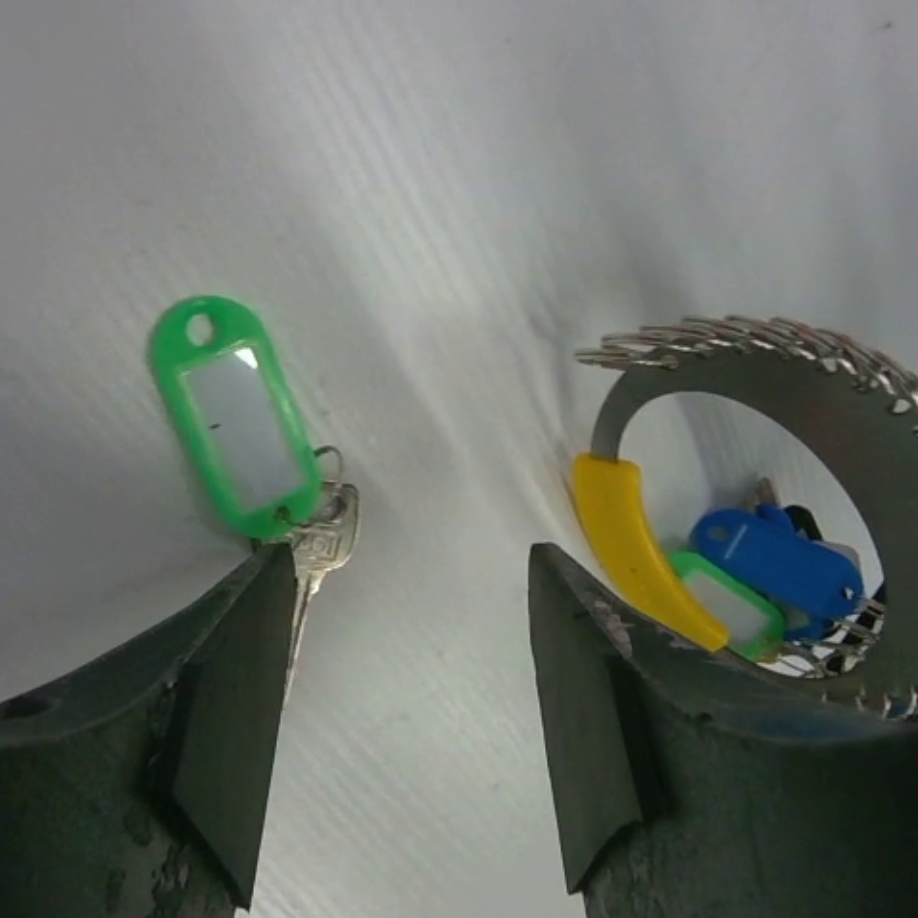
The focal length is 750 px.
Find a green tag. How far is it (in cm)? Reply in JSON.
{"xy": [217, 369], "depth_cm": 14.1}
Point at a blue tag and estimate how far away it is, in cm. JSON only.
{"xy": [776, 561], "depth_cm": 22.4}
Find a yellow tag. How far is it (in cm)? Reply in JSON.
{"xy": [623, 542], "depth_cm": 19.9}
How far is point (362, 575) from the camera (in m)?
0.169
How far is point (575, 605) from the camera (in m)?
0.106
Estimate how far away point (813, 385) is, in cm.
15.1
